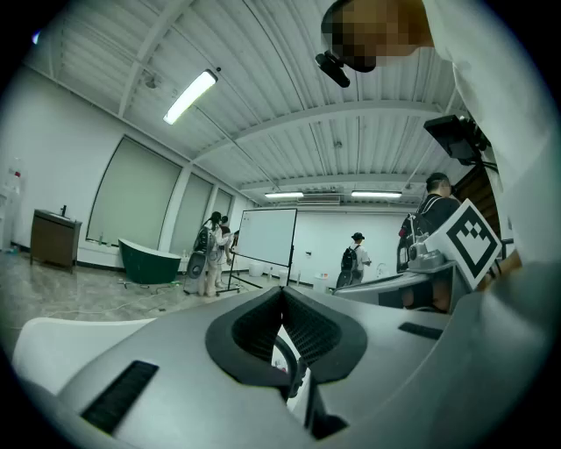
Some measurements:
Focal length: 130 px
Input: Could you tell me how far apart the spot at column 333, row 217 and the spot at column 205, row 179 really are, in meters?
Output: 5.40 metres
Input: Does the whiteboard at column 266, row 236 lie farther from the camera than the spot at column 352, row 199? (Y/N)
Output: N
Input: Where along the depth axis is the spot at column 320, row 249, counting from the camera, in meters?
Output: 5.28 metres
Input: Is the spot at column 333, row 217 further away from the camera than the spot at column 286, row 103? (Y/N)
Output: Y
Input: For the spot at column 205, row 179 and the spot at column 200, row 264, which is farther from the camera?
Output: the spot at column 205, row 179
